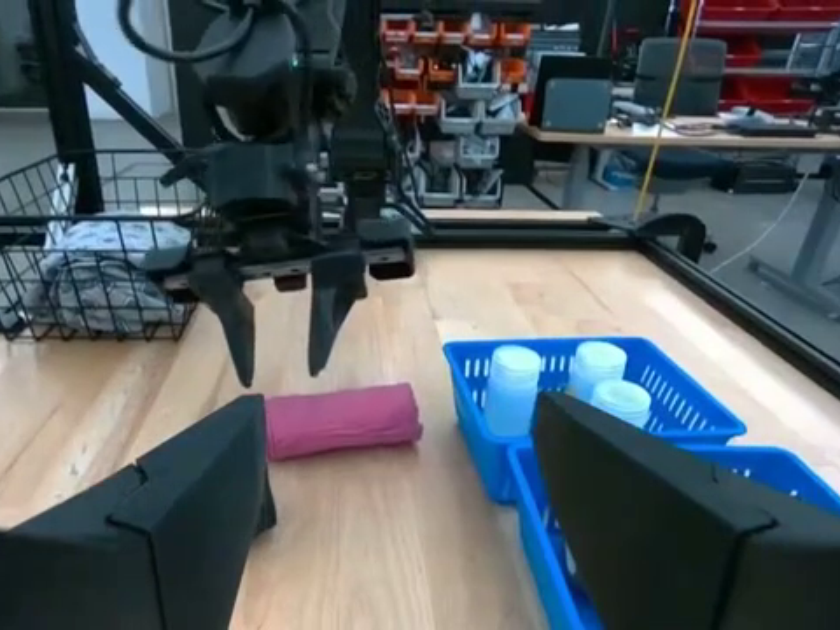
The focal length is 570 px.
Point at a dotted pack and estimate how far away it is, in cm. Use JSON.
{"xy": [116, 263], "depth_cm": 48.7}
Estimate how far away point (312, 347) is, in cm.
35.8
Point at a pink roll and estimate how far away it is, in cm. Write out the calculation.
Location: (342, 420)
Edges: (336, 391), (344, 449)
Size in the image = √((344 − 336)² + (449 − 391)²) = 59 px
Real size ≈ 3.9 cm
Distance from the camera = focal length × real size ÷ size in the image = 570 × 3.9 ÷ 59 = 37.7 cm
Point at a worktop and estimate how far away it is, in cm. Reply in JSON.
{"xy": [359, 527], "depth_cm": 32.7}
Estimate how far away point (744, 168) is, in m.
3.381
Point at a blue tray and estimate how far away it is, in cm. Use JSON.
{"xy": [685, 406], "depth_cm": 36.9}
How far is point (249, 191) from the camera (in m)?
0.312
